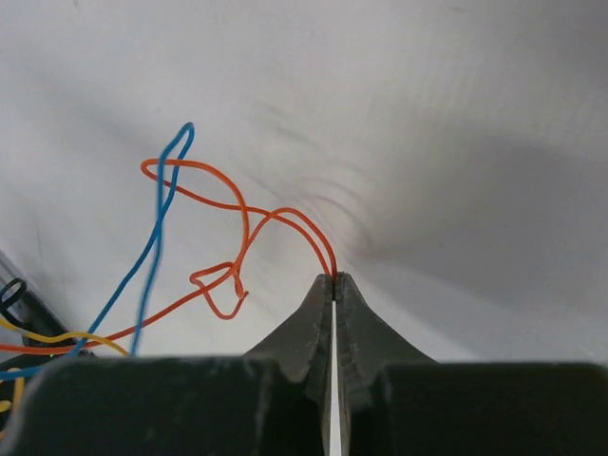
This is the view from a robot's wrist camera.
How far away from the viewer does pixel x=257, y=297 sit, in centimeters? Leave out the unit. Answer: 20.6
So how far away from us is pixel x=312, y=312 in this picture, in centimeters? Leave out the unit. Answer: 10.3
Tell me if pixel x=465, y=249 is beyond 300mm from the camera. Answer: nope
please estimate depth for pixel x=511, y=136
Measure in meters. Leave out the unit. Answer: 0.115
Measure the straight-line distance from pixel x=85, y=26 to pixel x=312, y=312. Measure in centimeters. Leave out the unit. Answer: 23.4
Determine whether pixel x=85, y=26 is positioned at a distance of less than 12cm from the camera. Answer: nope
